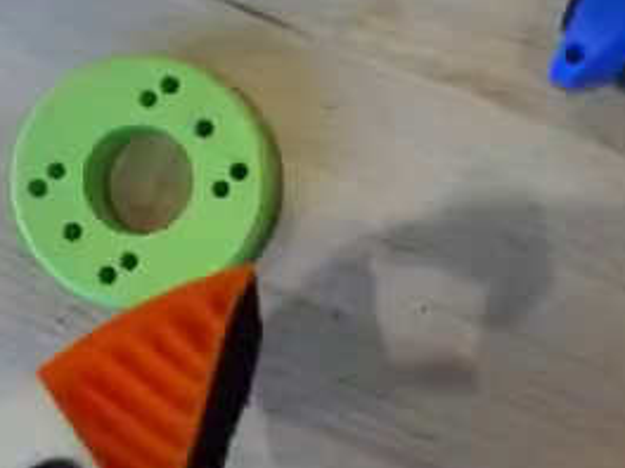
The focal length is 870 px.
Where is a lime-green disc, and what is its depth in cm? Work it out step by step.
Position in the image: (126, 102)
Edges: (18, 219), (264, 127)
Size in pixels = sqrt((264 - 18)^2 + (219 - 127)^2) = 263 px
True size ≈ 9.0 cm
Distance = focal length * true size / size in pixels = 870 * 9.0 / 263 = 29.8 cm
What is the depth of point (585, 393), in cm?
31.7
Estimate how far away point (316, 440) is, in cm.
31.6
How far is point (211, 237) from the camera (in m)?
0.30
